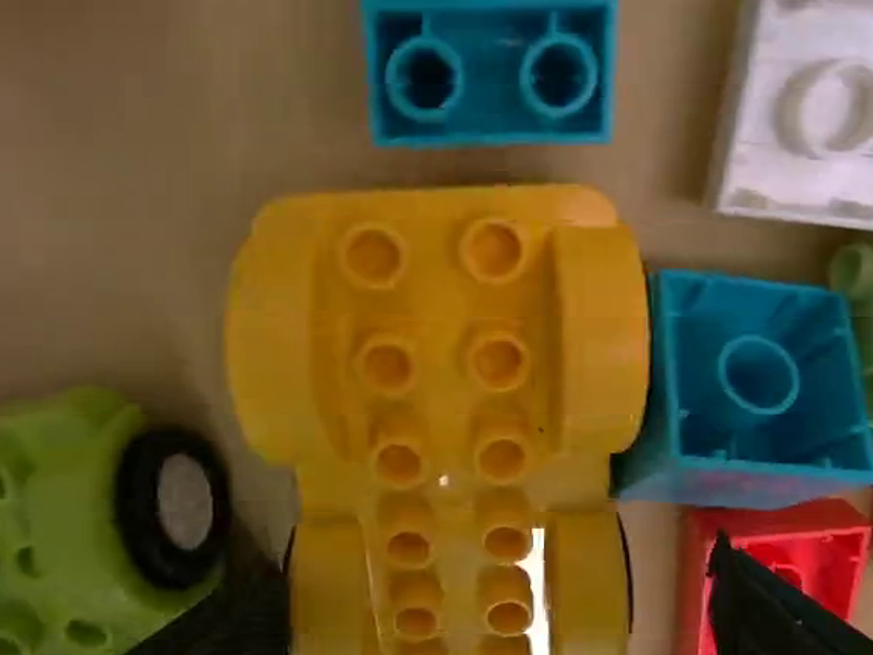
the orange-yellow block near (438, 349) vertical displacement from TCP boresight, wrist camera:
3.8 centimetres up
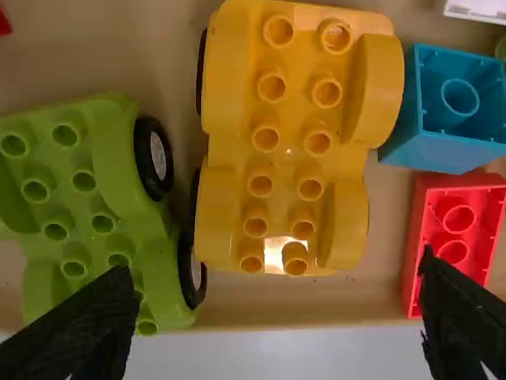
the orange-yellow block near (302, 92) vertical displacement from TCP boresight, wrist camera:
3.1 centimetres up
